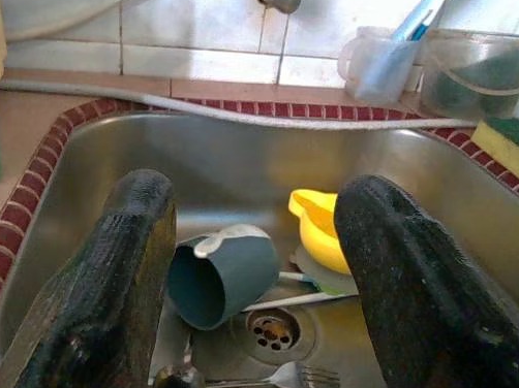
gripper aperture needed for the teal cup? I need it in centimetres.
Approx. 7.6 cm
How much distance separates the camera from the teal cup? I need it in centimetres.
Approx. 35.3 cm
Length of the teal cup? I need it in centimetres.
Approx. 11.0 cm
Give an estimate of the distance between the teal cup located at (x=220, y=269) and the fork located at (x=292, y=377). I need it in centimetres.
Approx. 11.3 cm
